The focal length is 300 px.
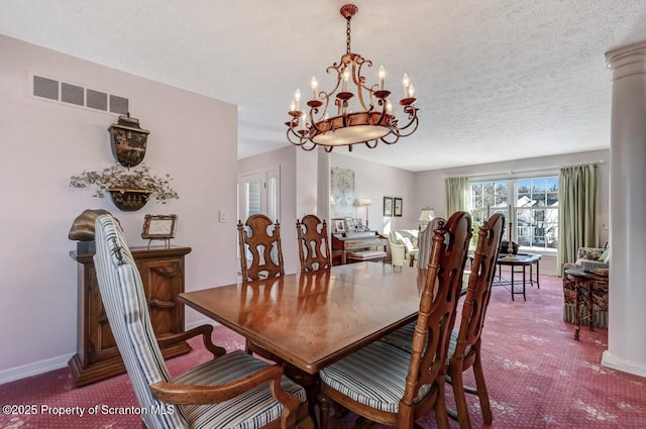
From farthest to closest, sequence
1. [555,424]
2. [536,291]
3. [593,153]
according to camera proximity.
1. [593,153]
2. [536,291]
3. [555,424]

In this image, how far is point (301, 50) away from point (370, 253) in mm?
3968

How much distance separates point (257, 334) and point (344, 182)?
498 centimetres

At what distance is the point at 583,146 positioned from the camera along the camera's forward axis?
17.1ft

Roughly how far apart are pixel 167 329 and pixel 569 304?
4.00 meters

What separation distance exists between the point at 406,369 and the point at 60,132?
2867mm

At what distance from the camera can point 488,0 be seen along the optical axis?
1.70 m

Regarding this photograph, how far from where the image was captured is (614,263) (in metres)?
2.26

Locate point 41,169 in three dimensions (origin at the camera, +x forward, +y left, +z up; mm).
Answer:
(2203, 2073, 335)

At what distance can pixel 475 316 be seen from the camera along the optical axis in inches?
57.1

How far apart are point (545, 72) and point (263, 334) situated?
3069 mm

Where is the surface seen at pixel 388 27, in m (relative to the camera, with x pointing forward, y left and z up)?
(1.95, -0.43, 1.22)

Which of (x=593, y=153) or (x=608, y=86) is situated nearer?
(x=608, y=86)

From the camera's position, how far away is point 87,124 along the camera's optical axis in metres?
2.39

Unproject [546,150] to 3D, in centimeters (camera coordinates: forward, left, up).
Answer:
(551, -412, 117)

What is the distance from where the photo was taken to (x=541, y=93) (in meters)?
2.99

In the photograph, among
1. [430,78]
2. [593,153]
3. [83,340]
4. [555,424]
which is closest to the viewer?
[555,424]

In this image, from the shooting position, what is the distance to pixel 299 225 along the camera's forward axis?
8.16ft

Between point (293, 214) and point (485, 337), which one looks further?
point (293, 214)

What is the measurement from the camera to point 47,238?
223 centimetres

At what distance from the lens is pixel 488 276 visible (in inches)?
58.5

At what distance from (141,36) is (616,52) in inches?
135

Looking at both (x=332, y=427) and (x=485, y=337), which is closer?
(x=332, y=427)
